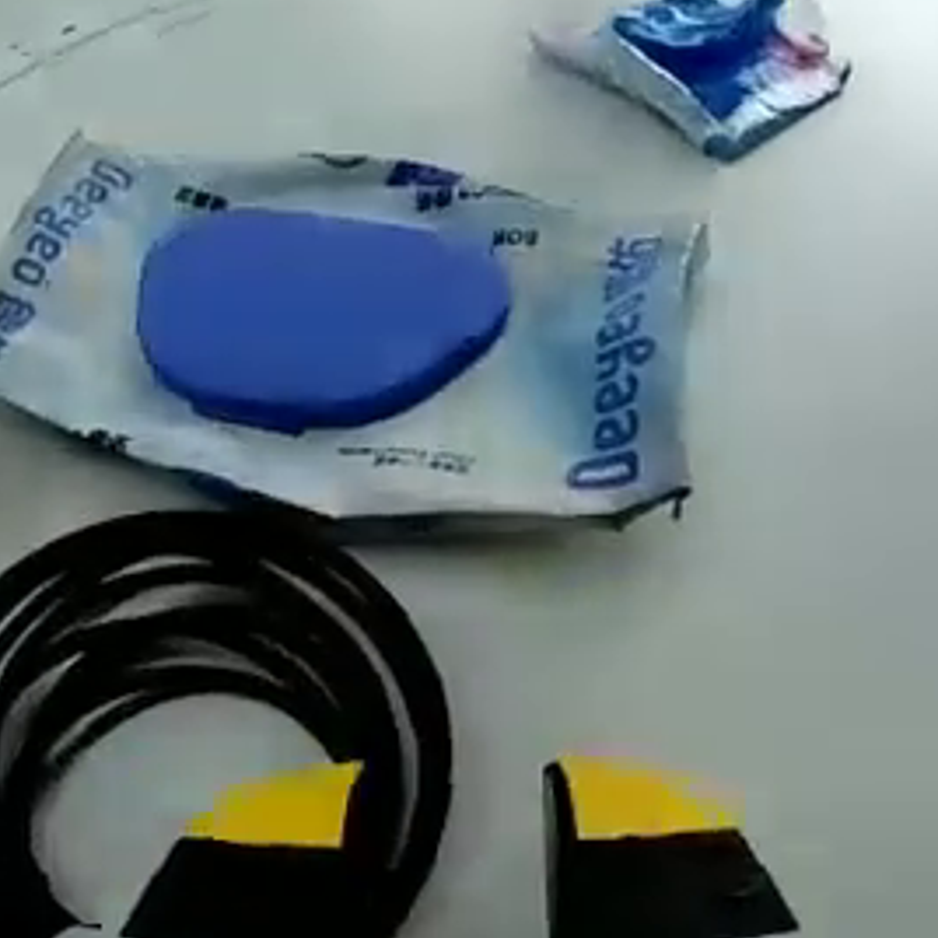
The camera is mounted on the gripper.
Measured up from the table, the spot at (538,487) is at 1.8 centimeters.
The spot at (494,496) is 1.8 centimeters above the table.
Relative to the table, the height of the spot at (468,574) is 0.0 centimeters.
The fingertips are 2.0 centimeters off the table.
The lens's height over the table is 15.2 centimeters.
